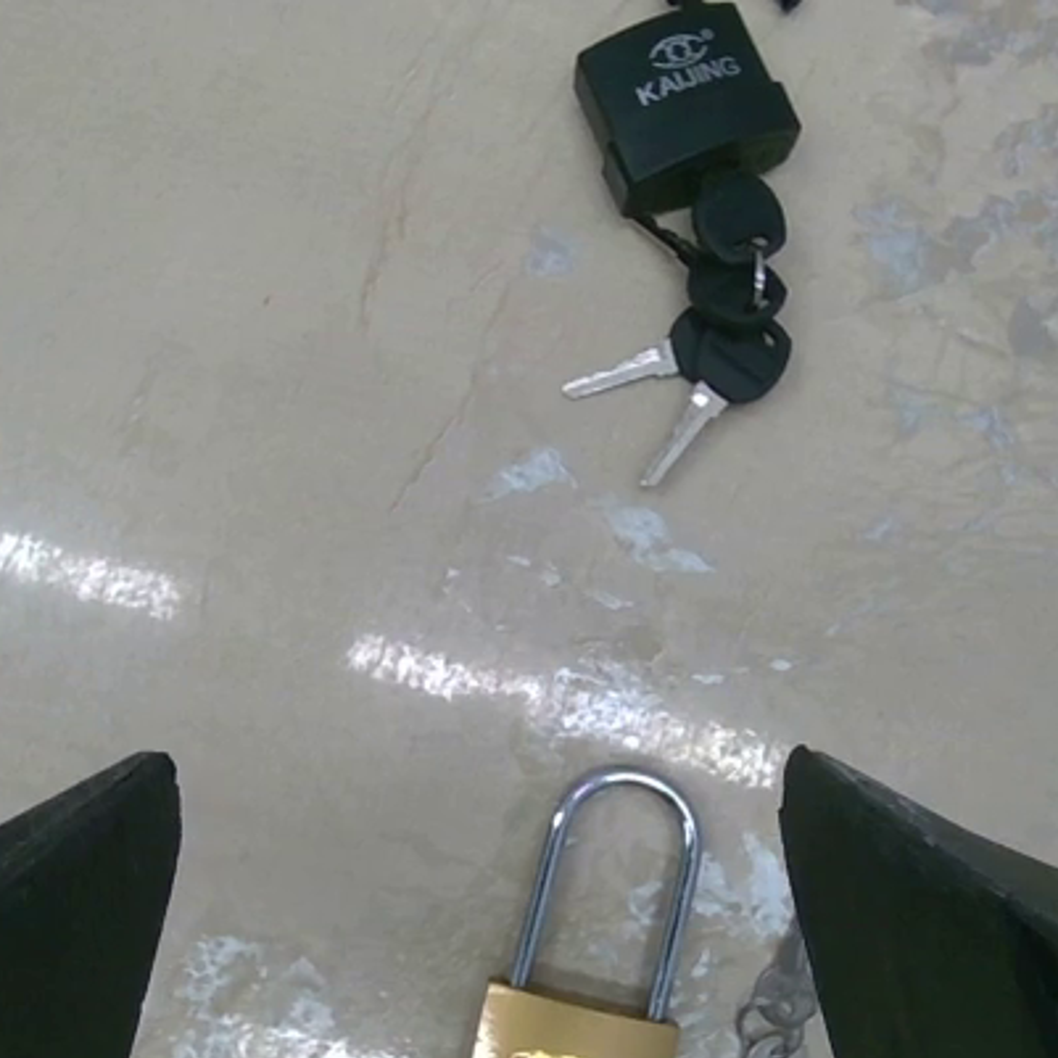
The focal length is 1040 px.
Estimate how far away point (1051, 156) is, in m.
0.330
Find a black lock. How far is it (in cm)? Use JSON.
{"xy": [682, 98], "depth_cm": 30.2}
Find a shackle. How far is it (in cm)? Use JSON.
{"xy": [621, 777], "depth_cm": 31.0}
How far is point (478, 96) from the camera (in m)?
0.329
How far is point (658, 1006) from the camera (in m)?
0.303
